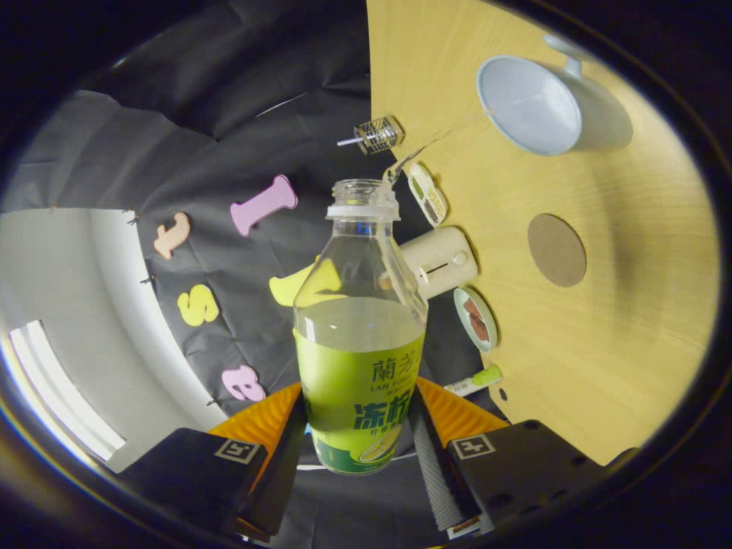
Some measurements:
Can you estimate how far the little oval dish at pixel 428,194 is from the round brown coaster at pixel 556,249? roughly 17.6 inches
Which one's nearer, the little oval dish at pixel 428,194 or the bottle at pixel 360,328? the bottle
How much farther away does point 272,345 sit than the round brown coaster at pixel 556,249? roughly 26.0 inches
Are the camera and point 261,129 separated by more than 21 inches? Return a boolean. true
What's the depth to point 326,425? roughly 3.8 inches
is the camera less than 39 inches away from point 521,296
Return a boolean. true
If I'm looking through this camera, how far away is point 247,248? roughly 35.0 inches
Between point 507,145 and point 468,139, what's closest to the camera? point 507,145
